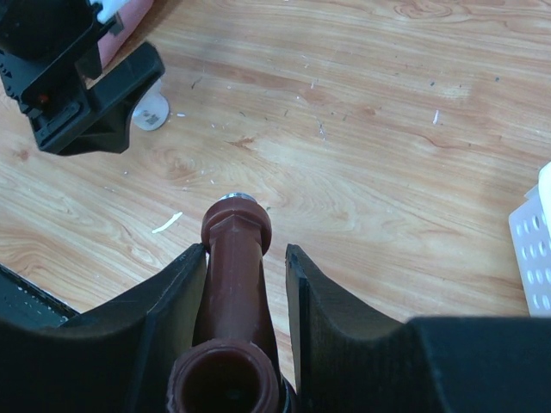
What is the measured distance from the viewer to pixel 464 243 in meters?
0.269

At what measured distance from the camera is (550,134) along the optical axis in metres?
0.270

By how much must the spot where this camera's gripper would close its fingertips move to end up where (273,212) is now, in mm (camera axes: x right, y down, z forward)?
(10, -14, 162)

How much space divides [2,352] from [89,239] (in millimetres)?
351

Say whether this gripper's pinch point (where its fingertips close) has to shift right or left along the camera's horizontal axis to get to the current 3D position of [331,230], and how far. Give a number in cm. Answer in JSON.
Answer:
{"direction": "right", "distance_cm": 5.6}

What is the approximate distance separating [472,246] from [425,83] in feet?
0.436

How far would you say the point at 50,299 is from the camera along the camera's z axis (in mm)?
353

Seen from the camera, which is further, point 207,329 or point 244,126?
point 244,126

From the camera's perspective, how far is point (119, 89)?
22.5 cm

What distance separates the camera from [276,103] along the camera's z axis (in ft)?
1.087

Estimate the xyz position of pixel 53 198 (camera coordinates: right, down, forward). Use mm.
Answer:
(-232, -9, 376)

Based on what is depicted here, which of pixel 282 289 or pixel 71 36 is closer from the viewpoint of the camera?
pixel 71 36

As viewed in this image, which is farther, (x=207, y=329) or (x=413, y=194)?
(x=413, y=194)

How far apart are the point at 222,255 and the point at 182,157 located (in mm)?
244

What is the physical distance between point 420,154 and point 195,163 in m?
0.192

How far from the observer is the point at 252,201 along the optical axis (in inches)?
5.61

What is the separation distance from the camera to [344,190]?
299 mm

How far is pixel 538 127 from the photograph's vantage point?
27.3 cm

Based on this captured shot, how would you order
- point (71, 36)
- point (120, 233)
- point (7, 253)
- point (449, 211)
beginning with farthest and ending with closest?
point (7, 253) → point (120, 233) → point (449, 211) → point (71, 36)

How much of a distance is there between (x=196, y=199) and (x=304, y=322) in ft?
0.824

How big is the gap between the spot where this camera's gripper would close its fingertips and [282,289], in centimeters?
15.5

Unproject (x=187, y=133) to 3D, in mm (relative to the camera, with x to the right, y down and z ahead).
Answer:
(-84, -69, 349)

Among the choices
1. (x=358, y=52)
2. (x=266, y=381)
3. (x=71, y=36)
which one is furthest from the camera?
(x=358, y=52)

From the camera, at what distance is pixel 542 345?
0.033m

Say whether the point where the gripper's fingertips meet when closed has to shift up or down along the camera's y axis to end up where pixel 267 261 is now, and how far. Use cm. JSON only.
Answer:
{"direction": "down", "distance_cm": 2.6}

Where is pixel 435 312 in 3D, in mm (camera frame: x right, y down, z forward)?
(112, 75, 265)

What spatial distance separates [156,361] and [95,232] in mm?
313
